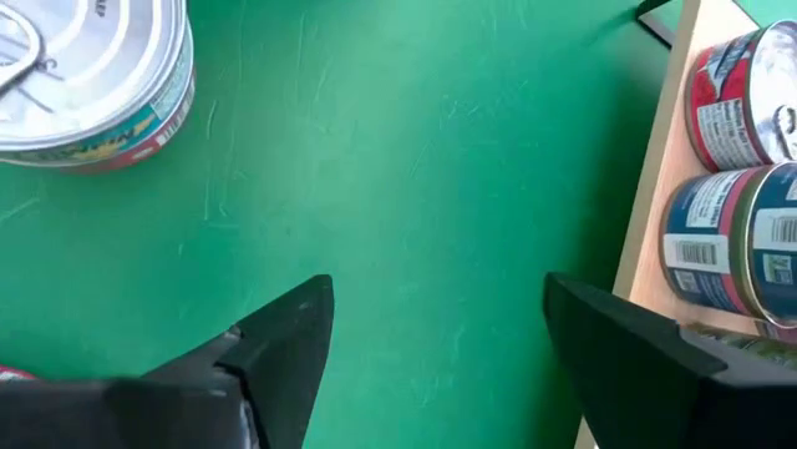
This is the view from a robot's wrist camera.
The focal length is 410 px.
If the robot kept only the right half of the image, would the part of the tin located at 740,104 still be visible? yes
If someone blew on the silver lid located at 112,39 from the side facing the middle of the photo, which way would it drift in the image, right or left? left
